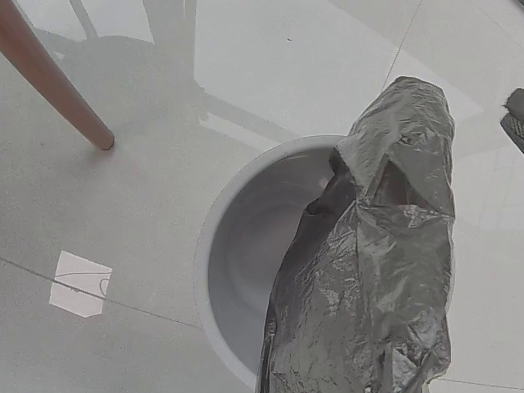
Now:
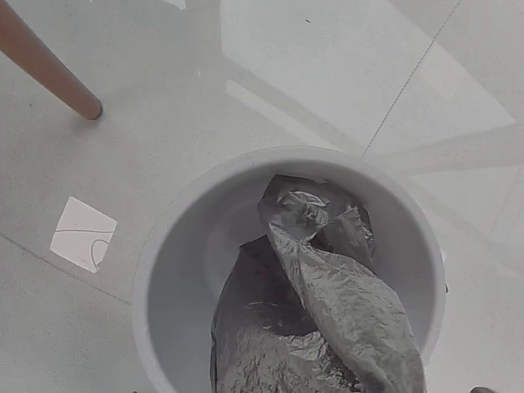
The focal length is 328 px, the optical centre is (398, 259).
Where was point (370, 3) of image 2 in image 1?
[341, 19]
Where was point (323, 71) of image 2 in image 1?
[309, 85]
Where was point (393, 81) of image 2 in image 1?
[372, 86]
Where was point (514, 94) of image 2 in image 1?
[482, 81]
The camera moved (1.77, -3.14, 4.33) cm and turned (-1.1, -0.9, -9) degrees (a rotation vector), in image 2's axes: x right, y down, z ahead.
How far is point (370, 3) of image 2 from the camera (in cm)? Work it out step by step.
Same point in image 1: (341, 19)
Lens distortion: too large to triangulate
Depth ≈ 39.2 cm
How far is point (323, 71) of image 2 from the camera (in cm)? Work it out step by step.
Same point in image 1: (309, 85)
Lens distortion: too large to triangulate
Depth ≈ 38.5 cm
